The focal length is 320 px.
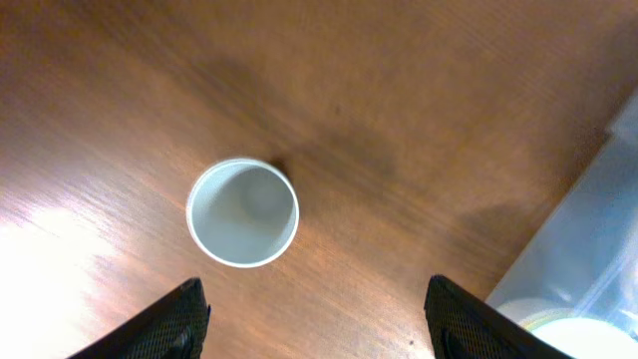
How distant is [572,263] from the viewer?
12.05 inches

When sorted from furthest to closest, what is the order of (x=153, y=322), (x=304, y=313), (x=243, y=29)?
(x=304, y=313) > (x=243, y=29) > (x=153, y=322)

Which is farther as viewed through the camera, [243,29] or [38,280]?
[38,280]

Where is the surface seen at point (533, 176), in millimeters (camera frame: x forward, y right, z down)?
(301, 200, -4)

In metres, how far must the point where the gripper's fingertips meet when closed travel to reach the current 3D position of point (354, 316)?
0.247

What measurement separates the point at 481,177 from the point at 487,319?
0.868 ft

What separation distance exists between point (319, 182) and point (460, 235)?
0.143 metres

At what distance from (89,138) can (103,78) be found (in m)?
0.058

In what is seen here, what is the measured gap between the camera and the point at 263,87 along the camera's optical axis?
11.75 inches

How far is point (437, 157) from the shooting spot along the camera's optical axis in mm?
301

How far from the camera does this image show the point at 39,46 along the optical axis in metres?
0.299

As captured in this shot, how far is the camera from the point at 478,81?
294mm

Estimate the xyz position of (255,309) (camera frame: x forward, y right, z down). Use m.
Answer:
(0.319, -0.064, 0.128)

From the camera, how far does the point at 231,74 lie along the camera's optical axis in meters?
0.298

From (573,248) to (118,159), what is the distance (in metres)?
0.443

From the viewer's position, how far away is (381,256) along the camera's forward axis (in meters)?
0.311

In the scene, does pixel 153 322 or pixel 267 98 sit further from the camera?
pixel 267 98

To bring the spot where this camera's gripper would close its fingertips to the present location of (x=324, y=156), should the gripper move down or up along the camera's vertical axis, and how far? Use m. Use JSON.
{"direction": "up", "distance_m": 0.056}

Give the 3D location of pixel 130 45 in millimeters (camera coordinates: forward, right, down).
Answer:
(297, -176, -125)

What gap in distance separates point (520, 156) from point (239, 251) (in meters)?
0.265

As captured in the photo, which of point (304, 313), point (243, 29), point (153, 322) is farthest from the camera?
point (304, 313)

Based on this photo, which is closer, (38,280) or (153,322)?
(153,322)

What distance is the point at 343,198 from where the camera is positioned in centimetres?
30.7

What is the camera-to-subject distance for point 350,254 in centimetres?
31.2

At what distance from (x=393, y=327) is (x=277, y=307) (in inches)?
4.56

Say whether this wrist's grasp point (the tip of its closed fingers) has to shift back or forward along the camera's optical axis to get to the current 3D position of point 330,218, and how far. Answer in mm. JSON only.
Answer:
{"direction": "forward", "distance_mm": 213}

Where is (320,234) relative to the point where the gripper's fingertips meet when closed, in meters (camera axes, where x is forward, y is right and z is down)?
(0.215, 0.001, 0.019)
